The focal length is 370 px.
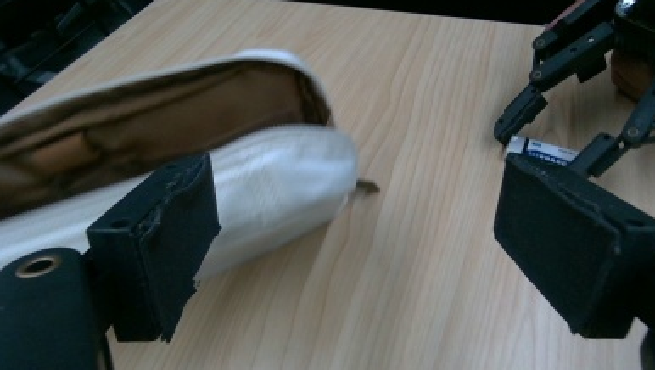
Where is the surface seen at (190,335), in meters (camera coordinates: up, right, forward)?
(-0.084, -0.077, 0.207)

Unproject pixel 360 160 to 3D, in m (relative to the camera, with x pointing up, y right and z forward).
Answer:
(0.018, 0.024, 0.270)

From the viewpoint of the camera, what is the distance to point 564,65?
227mm

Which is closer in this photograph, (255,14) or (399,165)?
(399,165)

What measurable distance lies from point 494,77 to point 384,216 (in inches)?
6.64

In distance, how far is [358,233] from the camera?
0.766 feet

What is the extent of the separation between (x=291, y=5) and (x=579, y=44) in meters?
0.31

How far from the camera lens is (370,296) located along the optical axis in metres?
0.21

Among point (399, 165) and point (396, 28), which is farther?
point (396, 28)

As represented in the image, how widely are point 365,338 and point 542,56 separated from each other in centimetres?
21.3

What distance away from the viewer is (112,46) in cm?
41.6

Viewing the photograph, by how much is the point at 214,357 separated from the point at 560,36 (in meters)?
0.28

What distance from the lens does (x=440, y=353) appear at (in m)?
0.19

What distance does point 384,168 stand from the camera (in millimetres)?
263

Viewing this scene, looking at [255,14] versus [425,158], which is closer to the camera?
[425,158]

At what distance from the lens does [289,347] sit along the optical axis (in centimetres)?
19.7

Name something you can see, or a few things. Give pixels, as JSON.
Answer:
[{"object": "case", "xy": [141, 158]}]

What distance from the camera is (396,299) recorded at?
8.08 inches
